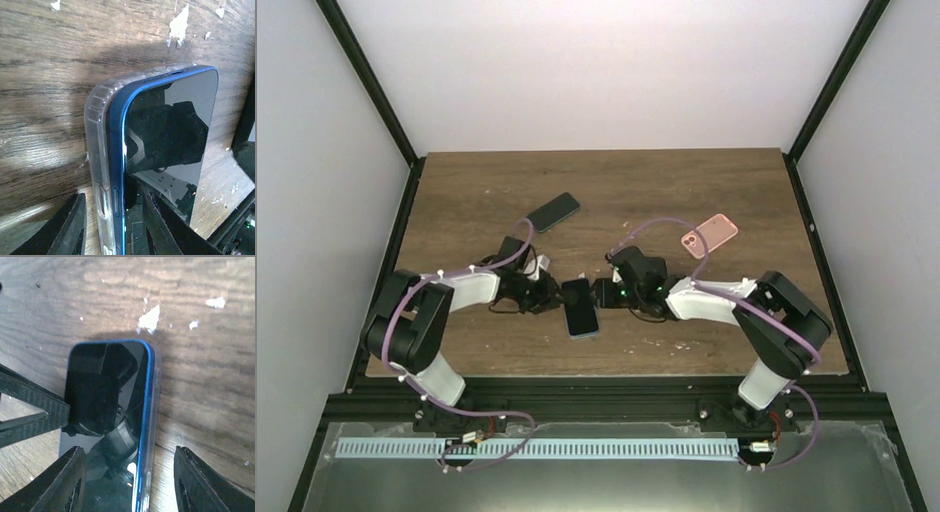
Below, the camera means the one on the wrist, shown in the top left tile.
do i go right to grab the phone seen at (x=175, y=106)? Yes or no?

Yes

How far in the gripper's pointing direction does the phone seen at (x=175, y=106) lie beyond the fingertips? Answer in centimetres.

1.6

